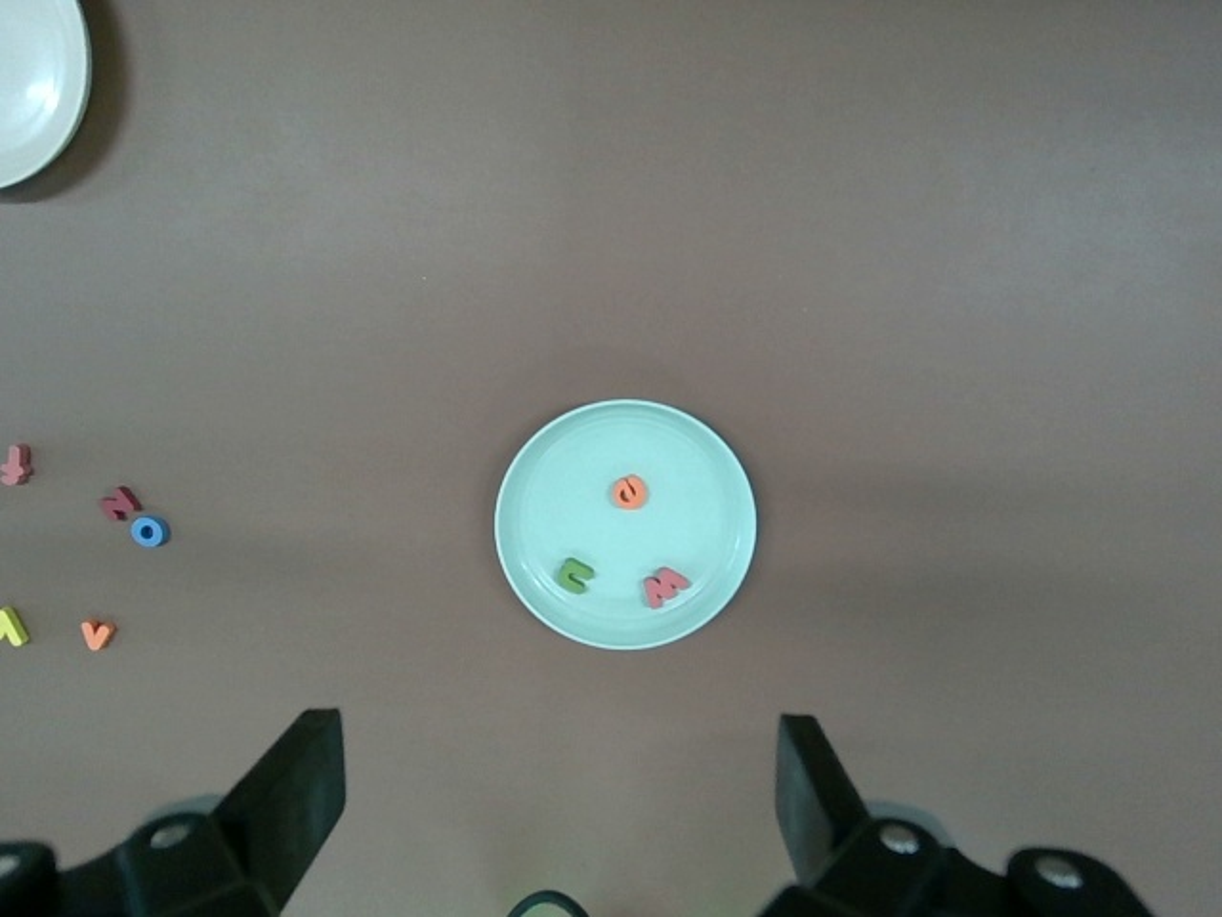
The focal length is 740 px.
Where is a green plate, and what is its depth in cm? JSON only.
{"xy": [573, 480], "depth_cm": 57.5}
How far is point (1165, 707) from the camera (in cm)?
61.2
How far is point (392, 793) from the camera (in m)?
0.647
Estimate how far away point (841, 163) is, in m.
0.527
